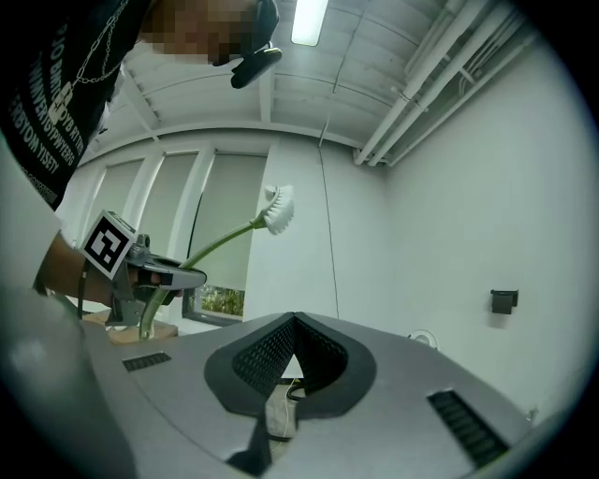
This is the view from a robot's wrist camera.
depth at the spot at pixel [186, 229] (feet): 3.8
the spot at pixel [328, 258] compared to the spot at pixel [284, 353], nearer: spot at pixel [284, 353]
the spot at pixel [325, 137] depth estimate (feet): 4.6
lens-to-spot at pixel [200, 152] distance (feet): 4.0
